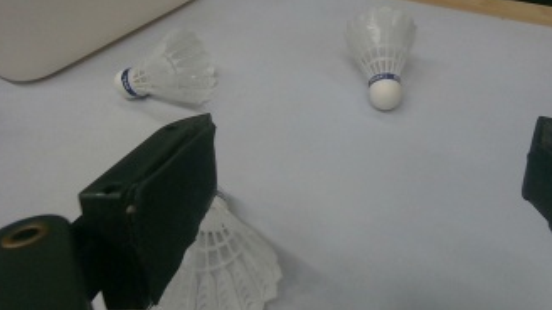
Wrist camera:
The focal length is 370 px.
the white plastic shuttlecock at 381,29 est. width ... 45 mm
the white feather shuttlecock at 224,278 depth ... 194 mm
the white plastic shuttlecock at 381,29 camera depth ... 303 mm
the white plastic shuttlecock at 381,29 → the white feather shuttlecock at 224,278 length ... 215 mm
